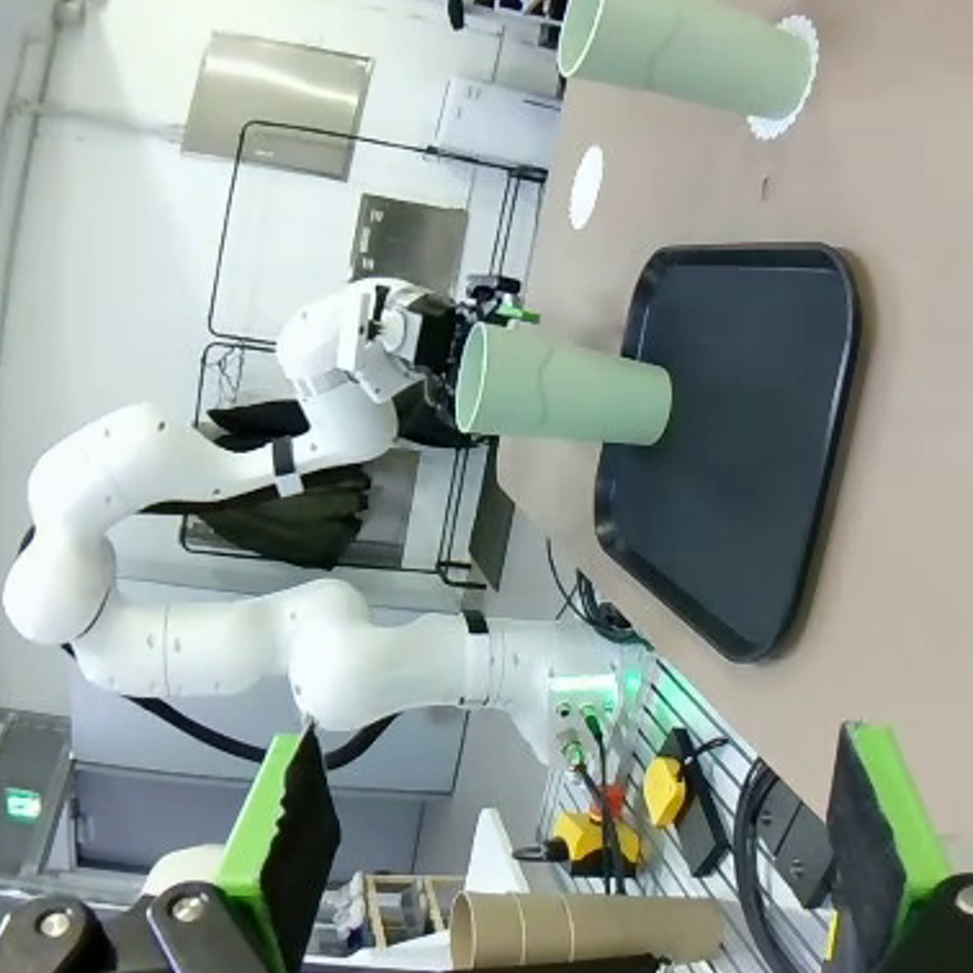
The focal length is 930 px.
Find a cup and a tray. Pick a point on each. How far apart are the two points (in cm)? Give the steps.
Cup: pixel (534, 384), depth ≈ 68.5 cm
Tray: pixel (711, 513), depth ≈ 65.4 cm
Gap in the image plane ≈ 15.8 cm
Depth gap = 68.5 − 65.4 = 3.1 cm
Total distance = √(gap in the image plane² + depth gap²) = √(15.8² + 3.1²) = 16.1 cm
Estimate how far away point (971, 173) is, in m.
0.425
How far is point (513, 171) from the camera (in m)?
4.249
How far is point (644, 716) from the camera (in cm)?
104.4
